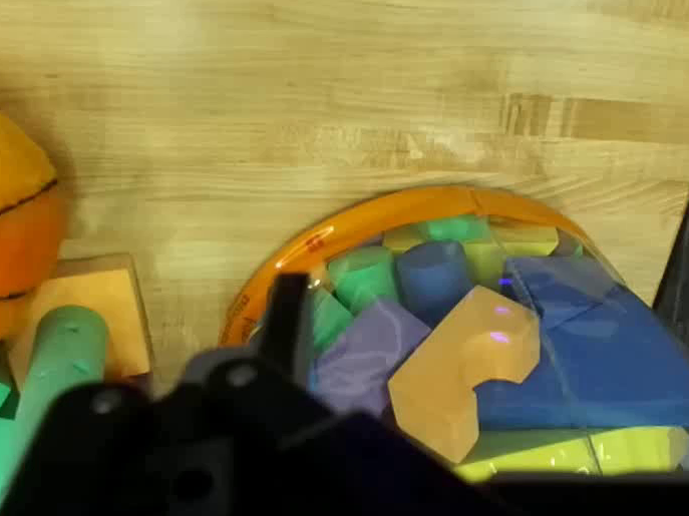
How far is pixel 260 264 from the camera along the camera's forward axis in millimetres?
469

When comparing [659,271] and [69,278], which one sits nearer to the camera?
[69,278]

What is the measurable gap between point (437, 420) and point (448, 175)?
17.1 cm

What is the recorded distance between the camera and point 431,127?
44.3 centimetres

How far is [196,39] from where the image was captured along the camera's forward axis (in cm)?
39.5

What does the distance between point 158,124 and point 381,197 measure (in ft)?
0.45

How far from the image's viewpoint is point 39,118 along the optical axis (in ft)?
1.32

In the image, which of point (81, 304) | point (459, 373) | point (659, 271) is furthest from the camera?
point (659, 271)

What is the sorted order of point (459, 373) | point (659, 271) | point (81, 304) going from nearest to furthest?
point (459, 373) < point (81, 304) < point (659, 271)

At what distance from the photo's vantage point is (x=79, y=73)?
1.292 ft

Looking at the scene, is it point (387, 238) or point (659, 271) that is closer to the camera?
point (387, 238)

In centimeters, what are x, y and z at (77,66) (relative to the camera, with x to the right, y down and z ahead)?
(-14.0, -10.1, 39.2)

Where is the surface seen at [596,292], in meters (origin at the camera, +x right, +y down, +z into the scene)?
(0.144, 0.019, 0.416)

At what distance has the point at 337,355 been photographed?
1.235 ft

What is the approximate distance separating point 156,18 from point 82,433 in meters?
0.33

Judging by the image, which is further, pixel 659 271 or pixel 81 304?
pixel 659 271

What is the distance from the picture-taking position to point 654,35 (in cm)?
43.8

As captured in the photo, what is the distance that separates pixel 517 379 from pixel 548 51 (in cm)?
19.6

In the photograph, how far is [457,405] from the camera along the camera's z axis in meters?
0.35

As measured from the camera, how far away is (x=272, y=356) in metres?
0.12

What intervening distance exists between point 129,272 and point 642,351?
29.0 centimetres

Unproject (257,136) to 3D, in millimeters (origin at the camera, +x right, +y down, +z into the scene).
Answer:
(-50, -71, 427)

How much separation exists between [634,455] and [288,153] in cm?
26.2
